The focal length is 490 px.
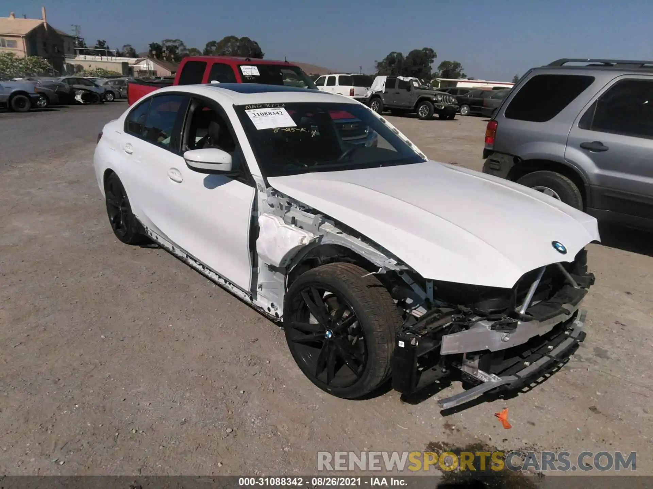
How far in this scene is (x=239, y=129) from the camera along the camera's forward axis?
11.1 feet

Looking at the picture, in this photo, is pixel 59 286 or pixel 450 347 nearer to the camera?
pixel 450 347

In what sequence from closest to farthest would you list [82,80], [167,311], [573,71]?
[167,311]
[573,71]
[82,80]

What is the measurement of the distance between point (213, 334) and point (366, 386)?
1376 millimetres

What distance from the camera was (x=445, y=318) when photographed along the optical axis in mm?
2438

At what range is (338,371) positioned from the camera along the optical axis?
2908 mm

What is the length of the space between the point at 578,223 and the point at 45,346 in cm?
362

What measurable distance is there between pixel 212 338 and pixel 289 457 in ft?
4.16

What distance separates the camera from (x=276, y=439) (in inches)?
102

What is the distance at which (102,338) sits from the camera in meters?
3.46

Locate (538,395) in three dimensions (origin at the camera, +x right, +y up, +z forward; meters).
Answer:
(1.32, -0.94, 3.04)

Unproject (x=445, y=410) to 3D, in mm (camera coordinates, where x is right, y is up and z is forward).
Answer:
(703, -980, 2881)

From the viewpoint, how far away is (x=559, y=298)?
9.19 ft

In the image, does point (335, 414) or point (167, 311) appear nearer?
point (335, 414)

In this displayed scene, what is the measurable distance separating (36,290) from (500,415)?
12.2 feet

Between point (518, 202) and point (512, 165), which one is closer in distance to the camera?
point (518, 202)

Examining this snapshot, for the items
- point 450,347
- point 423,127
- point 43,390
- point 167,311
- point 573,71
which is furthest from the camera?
point 423,127

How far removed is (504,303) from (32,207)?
6123mm

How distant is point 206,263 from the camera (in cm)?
370

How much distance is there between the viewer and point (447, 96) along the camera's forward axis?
22.6 m

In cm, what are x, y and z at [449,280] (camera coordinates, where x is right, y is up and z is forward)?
(59, -17, 234)

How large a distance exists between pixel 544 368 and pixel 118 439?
2.30m

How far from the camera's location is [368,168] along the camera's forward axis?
11.7ft
